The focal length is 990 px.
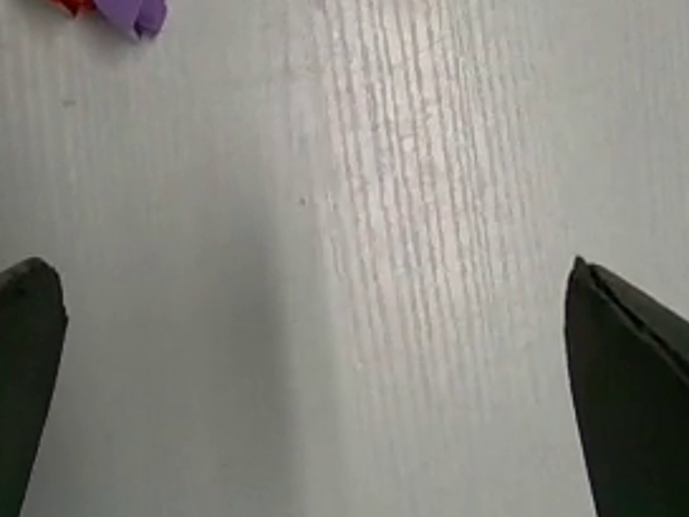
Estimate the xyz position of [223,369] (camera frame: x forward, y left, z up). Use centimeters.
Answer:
(29.0, 3.5, -3.2)

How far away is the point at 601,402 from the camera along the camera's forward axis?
0.135 metres

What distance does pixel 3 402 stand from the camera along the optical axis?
0.430 feet

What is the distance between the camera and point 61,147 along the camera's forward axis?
0.915ft

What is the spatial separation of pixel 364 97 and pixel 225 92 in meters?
0.041

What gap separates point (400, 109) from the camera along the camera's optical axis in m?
0.290

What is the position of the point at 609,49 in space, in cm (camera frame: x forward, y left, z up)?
(29.7, -8.1, 6.4)

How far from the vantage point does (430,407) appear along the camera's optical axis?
0.299 m

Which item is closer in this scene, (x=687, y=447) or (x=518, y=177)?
(x=687, y=447)

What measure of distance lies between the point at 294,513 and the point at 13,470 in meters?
0.170

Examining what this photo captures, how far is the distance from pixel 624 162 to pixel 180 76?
0.447 ft

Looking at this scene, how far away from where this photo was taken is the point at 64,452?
28.7cm

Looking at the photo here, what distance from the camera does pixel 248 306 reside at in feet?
0.950

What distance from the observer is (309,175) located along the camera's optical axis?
289 mm

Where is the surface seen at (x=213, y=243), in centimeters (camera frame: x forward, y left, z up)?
(28.7, 3.8, 0.5)

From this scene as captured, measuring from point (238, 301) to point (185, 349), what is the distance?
20 millimetres

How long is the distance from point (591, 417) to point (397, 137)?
163 mm

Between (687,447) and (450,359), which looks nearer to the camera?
(687,447)

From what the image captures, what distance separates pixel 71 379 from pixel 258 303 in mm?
57

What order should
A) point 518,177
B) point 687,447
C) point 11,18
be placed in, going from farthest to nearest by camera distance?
point 518,177
point 11,18
point 687,447

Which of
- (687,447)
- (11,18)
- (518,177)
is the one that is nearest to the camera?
(687,447)

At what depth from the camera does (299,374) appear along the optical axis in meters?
0.293

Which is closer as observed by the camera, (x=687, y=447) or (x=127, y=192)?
(x=687, y=447)
